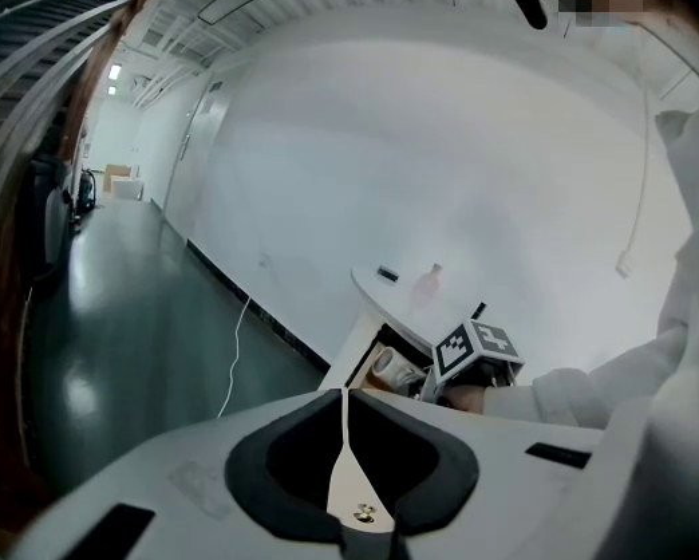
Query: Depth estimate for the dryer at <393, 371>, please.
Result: About 0.363 meters
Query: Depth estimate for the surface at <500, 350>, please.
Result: About 0.188 meters
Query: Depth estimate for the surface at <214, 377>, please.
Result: About 0.763 meters
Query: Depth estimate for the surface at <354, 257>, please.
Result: About 1.016 meters
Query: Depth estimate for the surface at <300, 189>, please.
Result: About 1.129 meters
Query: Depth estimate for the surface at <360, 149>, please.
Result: About 0.962 meters
